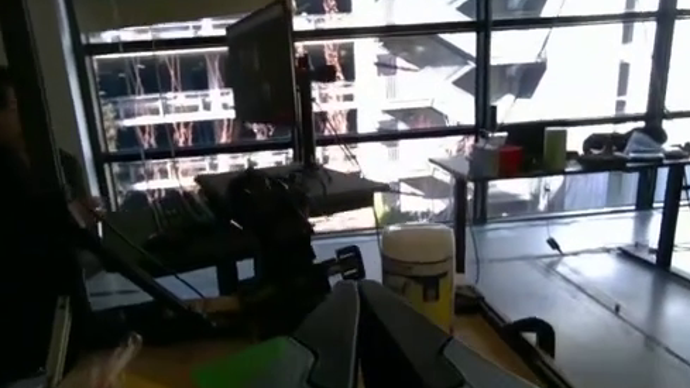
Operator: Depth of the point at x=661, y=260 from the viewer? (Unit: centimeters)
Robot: 297.0 centimeters
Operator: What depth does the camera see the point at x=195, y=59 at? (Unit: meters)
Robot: 3.382 meters
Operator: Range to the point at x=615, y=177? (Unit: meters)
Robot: 3.792 meters
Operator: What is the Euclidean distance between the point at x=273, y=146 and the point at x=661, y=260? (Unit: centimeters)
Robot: 273.0 centimeters
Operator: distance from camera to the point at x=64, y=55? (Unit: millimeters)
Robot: 3087 millimeters
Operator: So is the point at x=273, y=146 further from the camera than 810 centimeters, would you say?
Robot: No
